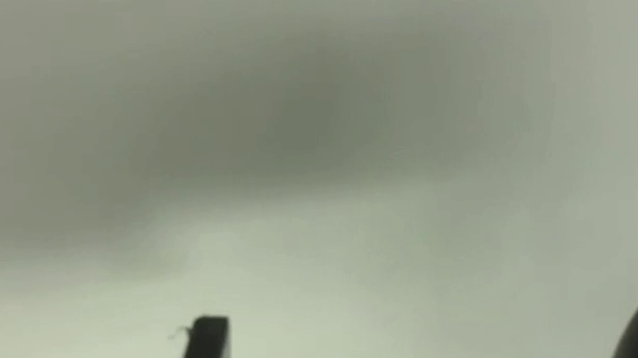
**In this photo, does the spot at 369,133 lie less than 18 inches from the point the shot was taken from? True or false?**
True.

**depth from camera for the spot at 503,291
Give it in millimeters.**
I'd say 230 millimeters.

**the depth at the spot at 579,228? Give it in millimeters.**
The depth is 236 millimeters.

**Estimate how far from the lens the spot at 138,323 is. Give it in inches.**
It's roughly 7.7 inches from the lens.

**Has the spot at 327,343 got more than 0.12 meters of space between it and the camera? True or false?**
True.

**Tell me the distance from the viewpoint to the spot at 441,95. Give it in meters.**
That's 0.213 meters.

